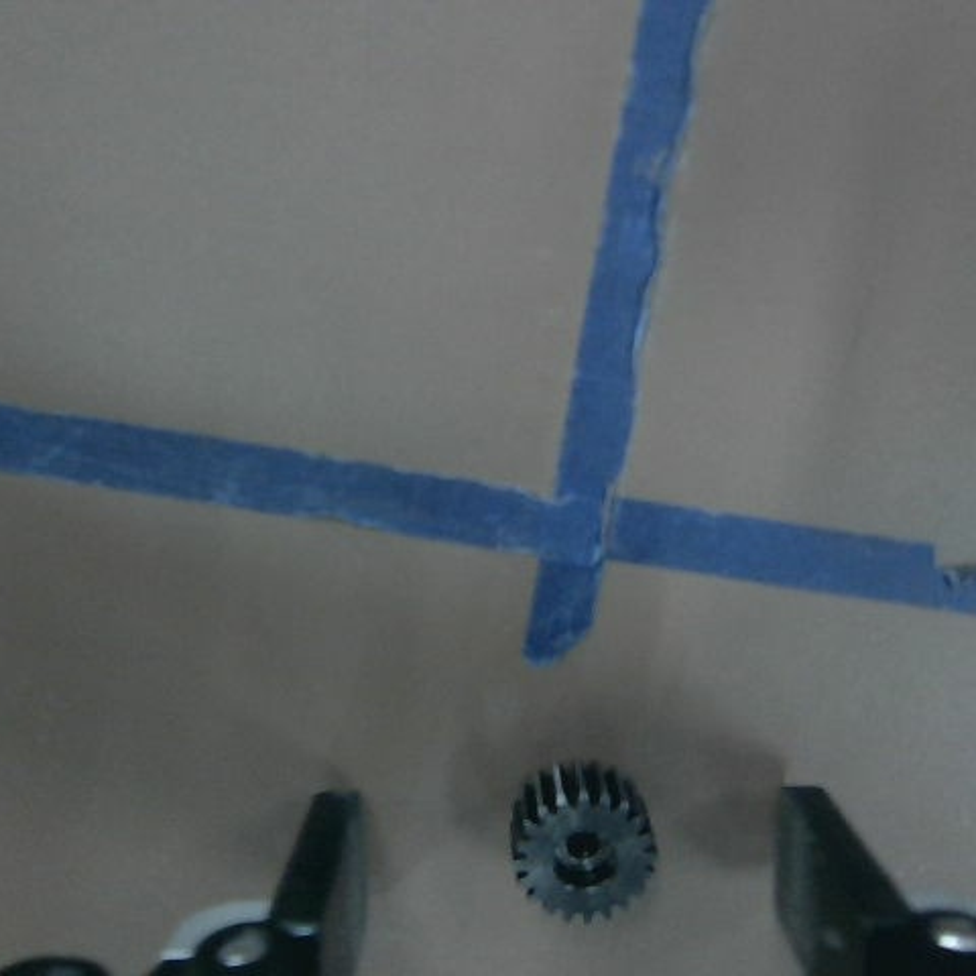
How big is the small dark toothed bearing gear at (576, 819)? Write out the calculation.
Real span ≈ 2.2 cm
Endpoints: (564, 763), (597, 911)
Span in pixels = √((597 - 564)² + (911 - 763)²) = 152 px
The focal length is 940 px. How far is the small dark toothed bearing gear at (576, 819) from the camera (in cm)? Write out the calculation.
Depth = focal length × real span / span in pixels = 940 × 2.2 / 152 = 13.6 cm
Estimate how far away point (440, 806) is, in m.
0.151
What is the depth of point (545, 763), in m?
0.150
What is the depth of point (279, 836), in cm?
15.1
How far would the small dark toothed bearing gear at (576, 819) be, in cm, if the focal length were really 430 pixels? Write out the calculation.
Depth = focal length × real span / span in pixels = 430 × 2.2 / 152 = 6.2 cm
